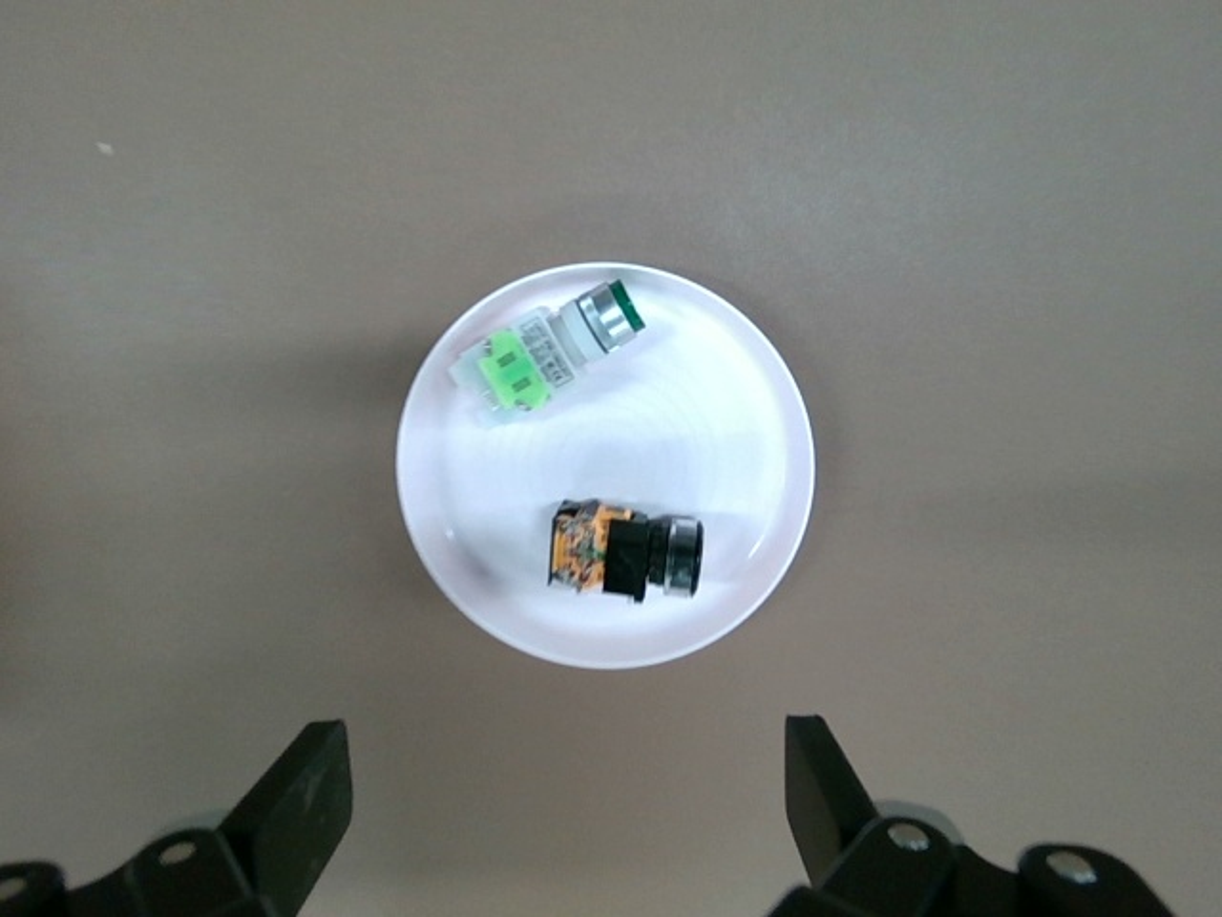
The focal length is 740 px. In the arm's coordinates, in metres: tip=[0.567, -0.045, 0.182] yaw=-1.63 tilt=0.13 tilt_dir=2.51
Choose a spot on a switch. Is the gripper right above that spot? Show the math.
Switch: at (629, 551)
Where the gripper would land: (614, 505)
Offset right in the image: about 0.008 m
Offset up in the image: about -0.016 m
Image right, in the arm's axes = (cos(yaw), sin(yaw)) = (cos(-1.63), sin(-1.63)) = (-0.059, -0.998)
Image up, in the arm's axes = (-sin(yaw), cos(yaw)) = (0.998, -0.059)
Move = offset right * image right + offset up * image up = 0.008 * (-0.059, -0.998) + (-0.016) * (0.998, -0.059) = (-0.016, -0.007) m
Goal = tip + move = (0.567, -0.045) + (-0.016, -0.007) = (0.551, -0.052) m
Length of the move = sqrt((-0.016)^2 + (-0.007)^2) = 0.017 m
Lined up (within 0.02 m)? 0.017 < 0.02, so yes
